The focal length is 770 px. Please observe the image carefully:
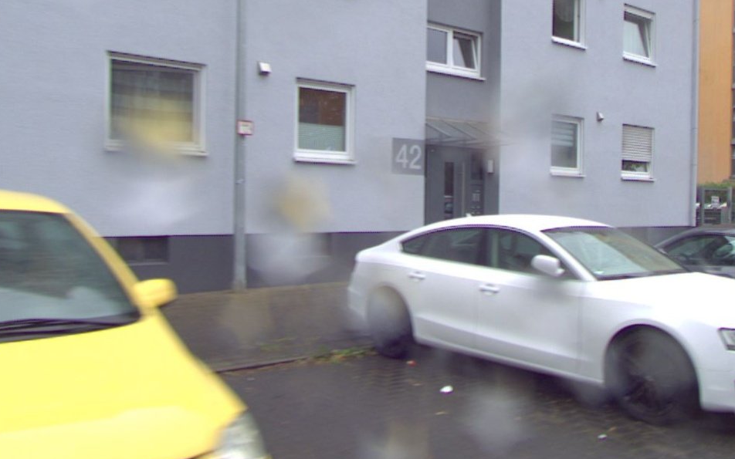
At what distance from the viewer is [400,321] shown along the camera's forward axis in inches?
294

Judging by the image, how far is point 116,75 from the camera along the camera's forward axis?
10.3 meters

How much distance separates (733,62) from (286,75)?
34.4m

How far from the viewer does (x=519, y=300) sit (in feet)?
20.7

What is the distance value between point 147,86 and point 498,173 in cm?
739

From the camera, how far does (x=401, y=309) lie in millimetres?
7454

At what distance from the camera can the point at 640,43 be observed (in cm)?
1906

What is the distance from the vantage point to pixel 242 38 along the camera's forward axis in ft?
35.3

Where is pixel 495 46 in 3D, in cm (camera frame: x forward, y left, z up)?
(1515, -253, 350)

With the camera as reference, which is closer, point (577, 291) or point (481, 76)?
point (577, 291)

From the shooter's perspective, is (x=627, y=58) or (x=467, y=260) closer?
(x=467, y=260)

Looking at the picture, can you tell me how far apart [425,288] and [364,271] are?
0.94 meters

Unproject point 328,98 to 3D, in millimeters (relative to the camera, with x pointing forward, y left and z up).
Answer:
(14874, 770, 2457)

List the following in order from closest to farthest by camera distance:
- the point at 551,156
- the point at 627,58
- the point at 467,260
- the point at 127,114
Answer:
the point at 467,260 → the point at 127,114 → the point at 551,156 → the point at 627,58

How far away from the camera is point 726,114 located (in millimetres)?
39492

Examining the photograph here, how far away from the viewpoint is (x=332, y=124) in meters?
14.8

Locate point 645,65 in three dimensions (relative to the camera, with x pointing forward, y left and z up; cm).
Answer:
(1842, -671, 381)

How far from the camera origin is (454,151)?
14723 mm

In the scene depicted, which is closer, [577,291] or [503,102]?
[577,291]

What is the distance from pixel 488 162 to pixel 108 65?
7.91 meters

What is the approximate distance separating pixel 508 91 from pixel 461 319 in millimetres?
9225

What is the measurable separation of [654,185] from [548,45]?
5.06 metres

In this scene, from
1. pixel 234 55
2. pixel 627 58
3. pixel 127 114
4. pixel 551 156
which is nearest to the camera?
pixel 127 114
